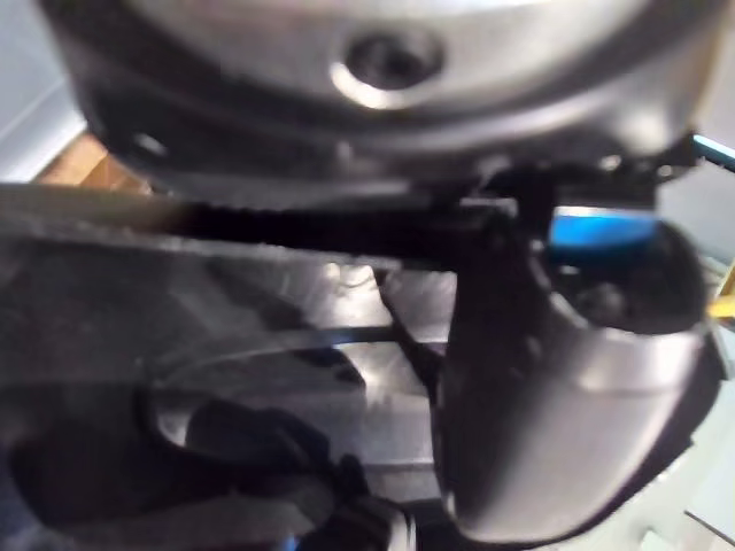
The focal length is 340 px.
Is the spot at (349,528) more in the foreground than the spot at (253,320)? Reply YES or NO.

YES

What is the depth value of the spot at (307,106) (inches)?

1.8

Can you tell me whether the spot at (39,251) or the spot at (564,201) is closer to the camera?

spot at (564,201)

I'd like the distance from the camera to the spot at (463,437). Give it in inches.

2.9

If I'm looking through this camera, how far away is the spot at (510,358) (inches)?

2.3

